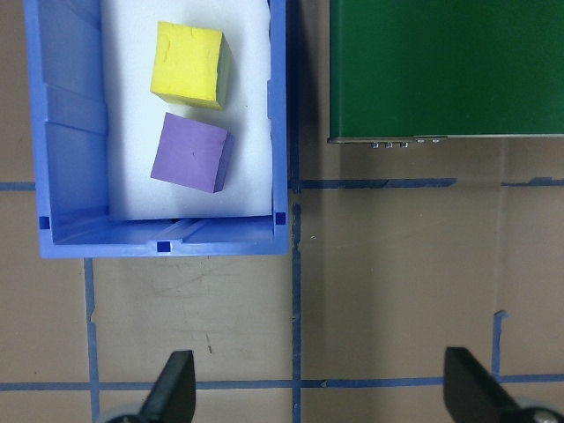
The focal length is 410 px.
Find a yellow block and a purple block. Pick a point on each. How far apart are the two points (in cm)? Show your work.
Yellow block: pixel (189, 65), depth ~ 36.2 cm
Purple block: pixel (192, 154), depth ~ 37.0 cm
Gap across the image ~ 7.8 cm
Depth gap = 37.0 - 36.2 = 0.8 cm
Distance = sqrt(gap across the image**2 + depth gap**2) = sqrt(7.8**2 + 0.8**2) = 7.8 cm
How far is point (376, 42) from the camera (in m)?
0.39
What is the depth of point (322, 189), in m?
0.46
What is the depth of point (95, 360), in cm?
48.3
